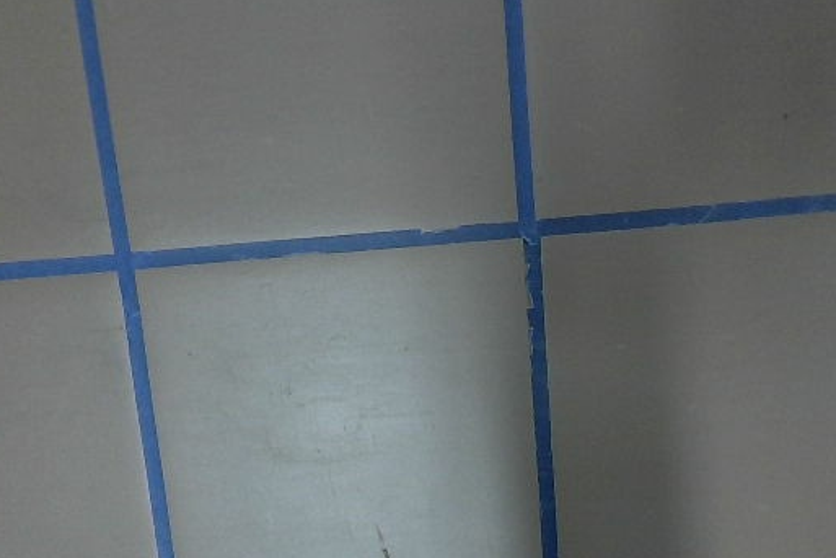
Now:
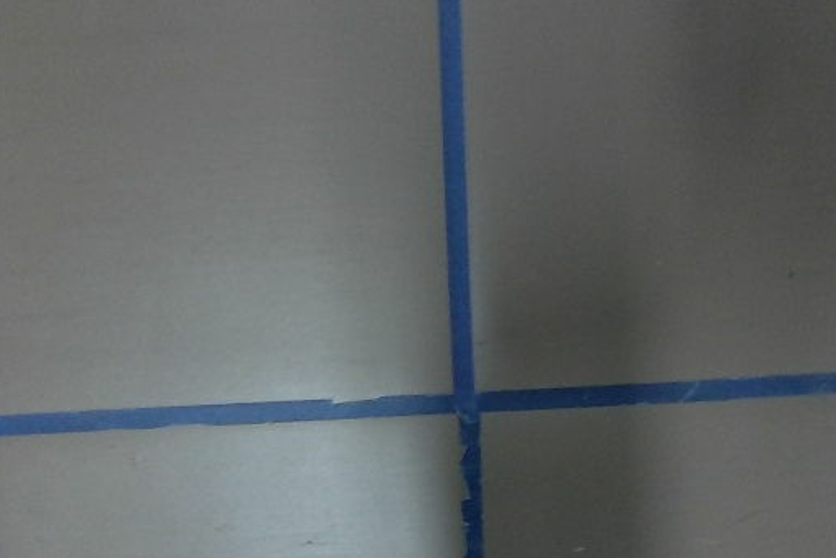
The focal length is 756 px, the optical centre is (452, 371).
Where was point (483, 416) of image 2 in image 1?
[542, 239]
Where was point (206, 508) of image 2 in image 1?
[320, 322]
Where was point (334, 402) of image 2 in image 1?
[423, 231]
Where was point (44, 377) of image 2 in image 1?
[189, 218]
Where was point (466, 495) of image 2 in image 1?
[531, 304]
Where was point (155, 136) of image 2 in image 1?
[278, 15]
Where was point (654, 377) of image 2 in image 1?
[679, 203]
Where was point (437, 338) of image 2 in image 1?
[505, 175]
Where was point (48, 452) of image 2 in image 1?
[192, 280]
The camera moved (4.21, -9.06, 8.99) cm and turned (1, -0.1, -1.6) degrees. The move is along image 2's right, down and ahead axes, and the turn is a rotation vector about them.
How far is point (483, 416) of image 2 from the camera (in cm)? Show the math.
Match in image 1: (542, 239)
Lens distortion: small
With the camera's turn undone = (542, 239) rotated by (-1, 0.1, 1.6) degrees = (547, 255)
Shift in y = 255 - 416 = -161 px
Pixels from centre = 255 - 371 = -116 px
Depth = (focal length × move down - pixels from centre × move ahead) / shift = (756 × (-9.06) - (-116) × 8.99) / (-161) = (-6849.36 - (-1042.84)) / (-161) = -5806.52 / (-161) = 36.1 cm
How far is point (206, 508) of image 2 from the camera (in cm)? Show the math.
Match in image 1: (320, 322)
Lens distortion: small
With the camera's turn undone = (320, 322) rotated by (-1, 0.1, 1.6) degrees = (323, 332)
Shift in y = 332 - 508 = -176 px
Pixels from centre = 332 - 371 = -39 px
Depth = (focal length × move down - pixels from centre × move ahead) / shift = (756 × (-9.06) - (-39) × 8.99) / (-176) = (-6849.36 - (-350.61)) / (-176) = -6498.75 / (-176) = 36.9 cm
